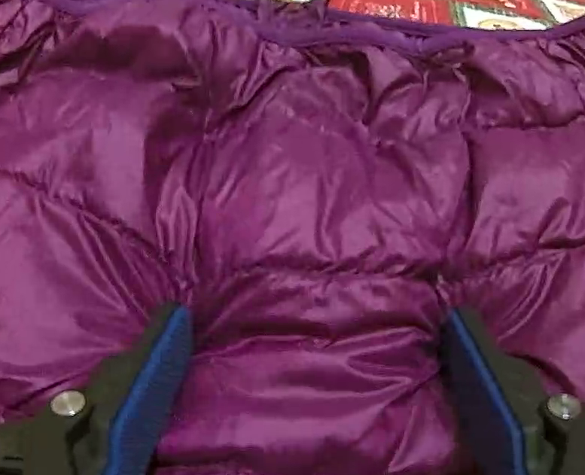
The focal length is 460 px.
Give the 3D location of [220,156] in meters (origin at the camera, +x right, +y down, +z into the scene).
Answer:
(-0.022, -0.024, 0.137)

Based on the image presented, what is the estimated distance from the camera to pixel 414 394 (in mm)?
97

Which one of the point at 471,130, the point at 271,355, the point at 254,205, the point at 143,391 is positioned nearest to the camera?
the point at 143,391

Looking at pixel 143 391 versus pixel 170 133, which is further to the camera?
pixel 170 133

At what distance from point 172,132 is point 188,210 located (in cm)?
3.1

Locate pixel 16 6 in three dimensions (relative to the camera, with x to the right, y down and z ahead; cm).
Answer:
(-13.9, -11.0, 17.7)

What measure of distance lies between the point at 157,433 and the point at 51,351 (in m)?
0.036

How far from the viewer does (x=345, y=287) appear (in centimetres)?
10.9

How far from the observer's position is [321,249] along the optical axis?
0.376 ft

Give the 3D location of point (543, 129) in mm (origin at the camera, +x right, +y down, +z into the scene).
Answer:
(89, -37, 143)

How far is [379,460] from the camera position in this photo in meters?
0.089

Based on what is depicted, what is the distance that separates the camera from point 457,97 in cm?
15.3

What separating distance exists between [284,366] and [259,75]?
0.103 metres

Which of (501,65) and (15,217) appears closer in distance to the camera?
(15,217)

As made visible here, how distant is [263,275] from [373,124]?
0.217ft

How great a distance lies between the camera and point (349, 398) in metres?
0.095

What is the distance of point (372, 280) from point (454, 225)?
30 millimetres

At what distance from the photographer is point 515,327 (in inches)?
4.09

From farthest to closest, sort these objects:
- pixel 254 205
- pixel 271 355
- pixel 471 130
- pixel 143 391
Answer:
pixel 471 130 > pixel 254 205 > pixel 271 355 > pixel 143 391

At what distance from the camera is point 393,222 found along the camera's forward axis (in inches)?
4.71

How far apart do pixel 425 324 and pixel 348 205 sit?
3.8cm

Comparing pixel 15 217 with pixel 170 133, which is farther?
pixel 170 133

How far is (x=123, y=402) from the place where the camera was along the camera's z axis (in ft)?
0.239
